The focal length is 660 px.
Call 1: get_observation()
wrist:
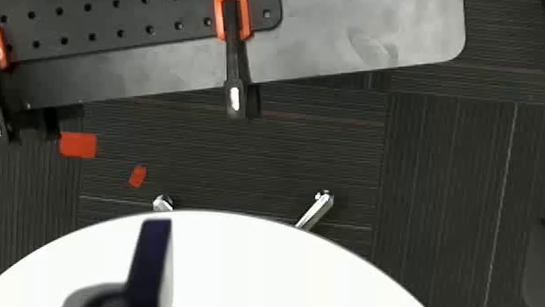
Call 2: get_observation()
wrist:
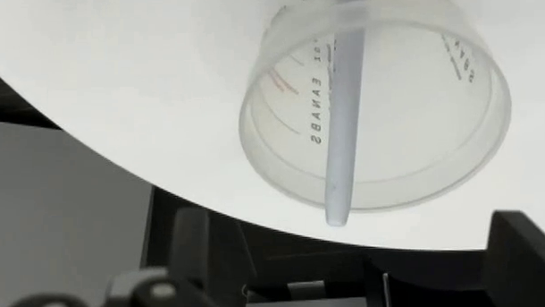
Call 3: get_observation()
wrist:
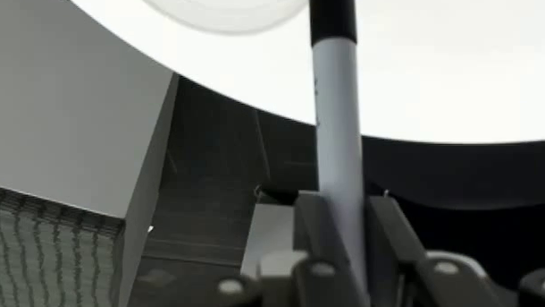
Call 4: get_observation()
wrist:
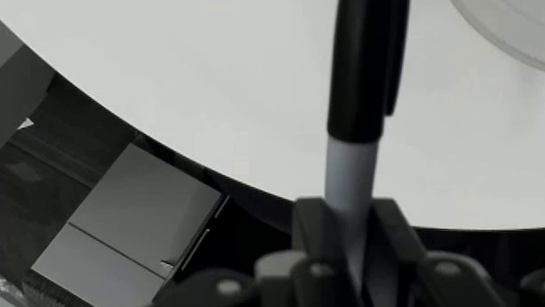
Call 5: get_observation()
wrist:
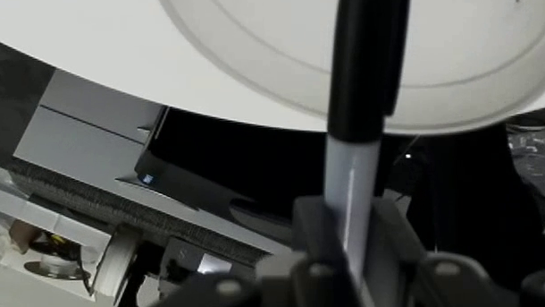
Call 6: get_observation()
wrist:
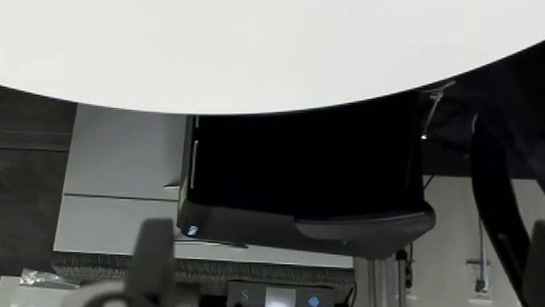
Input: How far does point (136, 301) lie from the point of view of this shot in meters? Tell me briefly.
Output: About 0.12 meters.
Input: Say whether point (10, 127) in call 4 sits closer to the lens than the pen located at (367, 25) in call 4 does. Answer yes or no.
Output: No.
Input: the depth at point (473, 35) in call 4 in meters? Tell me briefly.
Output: Roughly 0.33 meters.
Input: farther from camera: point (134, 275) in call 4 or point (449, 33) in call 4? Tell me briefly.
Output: Point (134, 275) in call 4, I'd say.
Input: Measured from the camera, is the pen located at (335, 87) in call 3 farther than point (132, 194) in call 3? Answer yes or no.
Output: No.
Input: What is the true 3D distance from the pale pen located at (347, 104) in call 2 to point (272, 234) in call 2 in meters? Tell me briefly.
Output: Estimated: 1.46 meters.
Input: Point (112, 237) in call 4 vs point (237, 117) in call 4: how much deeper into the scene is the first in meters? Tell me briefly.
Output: 1.30 meters.
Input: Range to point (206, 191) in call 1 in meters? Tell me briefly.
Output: Around 1.36 meters.
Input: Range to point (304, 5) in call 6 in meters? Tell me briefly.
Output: It's about 0.41 meters away.
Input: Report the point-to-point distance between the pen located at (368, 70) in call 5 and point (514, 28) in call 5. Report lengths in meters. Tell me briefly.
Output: It's about 0.05 meters.
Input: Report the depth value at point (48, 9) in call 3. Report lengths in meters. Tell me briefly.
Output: I'd estimate 1.37 meters.
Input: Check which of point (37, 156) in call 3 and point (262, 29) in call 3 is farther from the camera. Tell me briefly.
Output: My answer is point (37, 156) in call 3.
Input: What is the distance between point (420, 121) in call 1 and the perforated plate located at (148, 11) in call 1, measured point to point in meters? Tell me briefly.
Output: Somewhere around 0.86 meters.
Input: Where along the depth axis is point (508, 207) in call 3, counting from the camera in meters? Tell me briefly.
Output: Depth: 1.08 meters.
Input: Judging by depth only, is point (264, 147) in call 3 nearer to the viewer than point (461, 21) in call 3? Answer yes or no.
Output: No.
